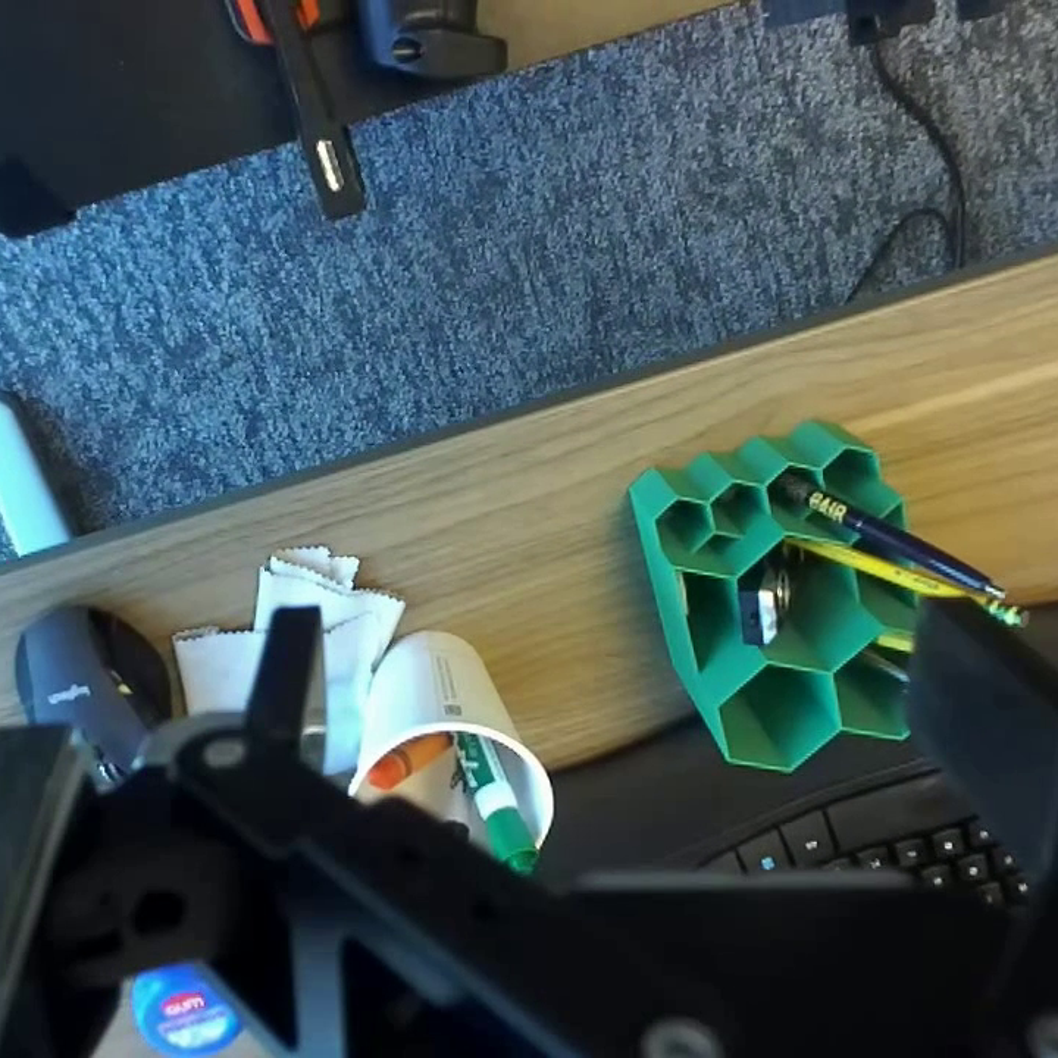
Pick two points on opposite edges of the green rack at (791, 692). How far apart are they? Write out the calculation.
True size ≈ 13.9 cm
Opposite edges: (746, 442), (832, 739)
Size in the image = √((832 - 746)² + (739 - 442)²) = 309 px
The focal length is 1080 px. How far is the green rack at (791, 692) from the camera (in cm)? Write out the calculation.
Depth = focal length · true size / size in the image = 1080 · 13.9 / 309 = 48.6 cm
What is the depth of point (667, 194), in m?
1.188
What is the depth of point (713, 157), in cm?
117.6
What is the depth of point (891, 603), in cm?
47.2
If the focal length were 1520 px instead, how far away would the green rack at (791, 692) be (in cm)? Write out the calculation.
Depth = focal length · true size / size in the image = 1520 · 13.9 / 309 = 68.4 cm
